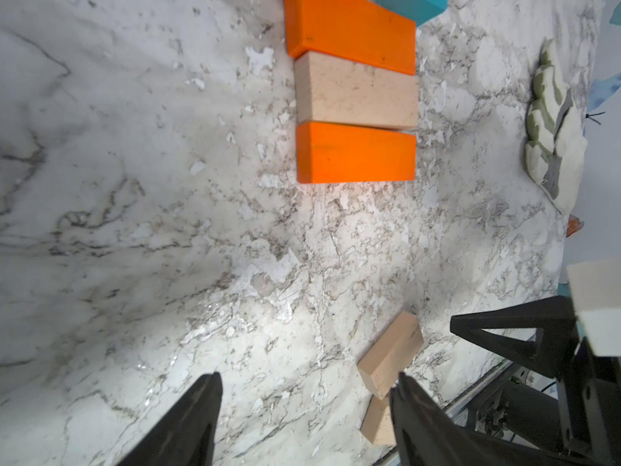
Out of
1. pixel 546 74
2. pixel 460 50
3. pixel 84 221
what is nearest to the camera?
pixel 84 221

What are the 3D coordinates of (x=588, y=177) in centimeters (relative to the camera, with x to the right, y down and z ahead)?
(58.5, -10.9, 56.9)

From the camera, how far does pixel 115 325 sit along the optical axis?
10.4 centimetres

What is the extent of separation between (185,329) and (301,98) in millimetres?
122

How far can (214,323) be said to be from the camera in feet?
0.42

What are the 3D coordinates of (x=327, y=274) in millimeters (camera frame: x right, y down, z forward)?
(11, 26, 170)

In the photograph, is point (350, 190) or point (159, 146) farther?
point (350, 190)

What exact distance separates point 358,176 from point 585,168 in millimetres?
698

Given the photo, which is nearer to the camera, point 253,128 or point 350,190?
point 253,128

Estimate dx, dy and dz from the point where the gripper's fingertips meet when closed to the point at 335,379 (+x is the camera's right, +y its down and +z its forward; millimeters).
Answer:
(20, 46, 91)

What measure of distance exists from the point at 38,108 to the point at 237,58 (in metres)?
0.08

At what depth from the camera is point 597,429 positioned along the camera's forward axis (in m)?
0.13

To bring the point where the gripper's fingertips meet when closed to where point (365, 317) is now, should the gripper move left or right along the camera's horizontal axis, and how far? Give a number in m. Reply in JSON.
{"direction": "right", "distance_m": 0.044}

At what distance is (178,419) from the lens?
0.229 ft

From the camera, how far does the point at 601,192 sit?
0.56 m

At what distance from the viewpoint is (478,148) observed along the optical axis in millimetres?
270

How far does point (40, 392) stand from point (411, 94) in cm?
23.5

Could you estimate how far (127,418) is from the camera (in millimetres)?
111

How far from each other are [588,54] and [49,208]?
28.86 inches

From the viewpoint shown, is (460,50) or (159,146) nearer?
(159,146)

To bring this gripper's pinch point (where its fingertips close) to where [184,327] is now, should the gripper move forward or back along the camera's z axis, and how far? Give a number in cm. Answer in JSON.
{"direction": "forward", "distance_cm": 2.6}

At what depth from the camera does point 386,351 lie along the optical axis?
0.644 feet

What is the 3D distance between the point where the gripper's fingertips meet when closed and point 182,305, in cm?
6.5

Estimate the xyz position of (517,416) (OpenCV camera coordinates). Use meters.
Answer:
(0.261, 0.217, 0.333)

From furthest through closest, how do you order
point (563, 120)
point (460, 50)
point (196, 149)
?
point (563, 120), point (460, 50), point (196, 149)

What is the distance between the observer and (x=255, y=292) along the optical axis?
0.462 ft

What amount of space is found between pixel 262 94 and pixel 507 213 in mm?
340
